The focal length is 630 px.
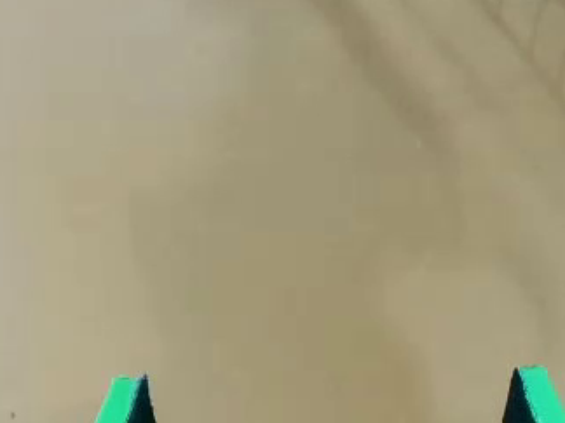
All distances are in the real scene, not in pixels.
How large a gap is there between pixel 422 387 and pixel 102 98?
21.7 cm

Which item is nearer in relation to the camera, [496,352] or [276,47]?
[496,352]

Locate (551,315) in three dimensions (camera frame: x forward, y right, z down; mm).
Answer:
(269, 123, 48)

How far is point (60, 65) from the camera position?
330mm

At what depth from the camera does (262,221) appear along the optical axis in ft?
0.98

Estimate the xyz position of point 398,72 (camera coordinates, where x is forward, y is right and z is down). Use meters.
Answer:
(0.294, 0.055, -0.067)

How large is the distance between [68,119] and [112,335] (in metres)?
0.12

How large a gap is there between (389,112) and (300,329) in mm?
110

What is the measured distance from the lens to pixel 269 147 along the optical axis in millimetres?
302

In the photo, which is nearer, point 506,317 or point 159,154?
point 506,317

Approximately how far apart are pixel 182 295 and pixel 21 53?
0.17m

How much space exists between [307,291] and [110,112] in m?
0.14

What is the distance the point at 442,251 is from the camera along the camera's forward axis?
28.1cm

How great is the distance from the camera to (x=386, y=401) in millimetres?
278

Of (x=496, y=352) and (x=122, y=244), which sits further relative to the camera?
(x=122, y=244)

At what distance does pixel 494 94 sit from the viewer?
0.28 m

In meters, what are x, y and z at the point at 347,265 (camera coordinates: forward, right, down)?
(0.289, 0.030, 0.025)

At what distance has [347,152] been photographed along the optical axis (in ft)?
0.97

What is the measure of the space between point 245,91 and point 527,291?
166 mm

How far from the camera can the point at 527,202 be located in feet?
0.91

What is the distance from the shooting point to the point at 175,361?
0.30m
